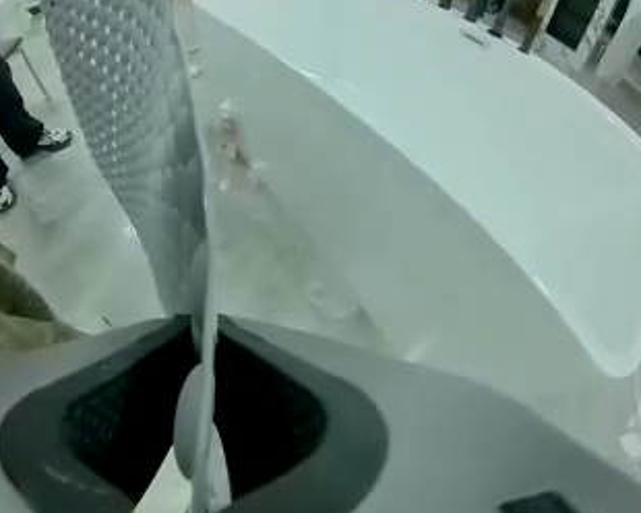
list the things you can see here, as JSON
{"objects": ["white bathtub", "grey textured mat", "gripper", "dark tub fittings", "person's leg and shoe", "floor"]}

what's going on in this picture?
A gripper is holding up a thin grey textured mat next to a white bathtub, with part of a person's legs visible at the left.

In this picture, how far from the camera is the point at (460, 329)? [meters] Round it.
0.73 m.

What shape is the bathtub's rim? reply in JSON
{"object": "bathtub rim", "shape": "curved, oval-like"}

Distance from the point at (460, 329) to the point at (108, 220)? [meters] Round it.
1.12 m.

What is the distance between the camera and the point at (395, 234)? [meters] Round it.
0.72 m.

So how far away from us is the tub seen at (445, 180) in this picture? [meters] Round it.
0.56 m.

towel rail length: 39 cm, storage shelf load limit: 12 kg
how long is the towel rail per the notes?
The towel rail is 39 cm long.

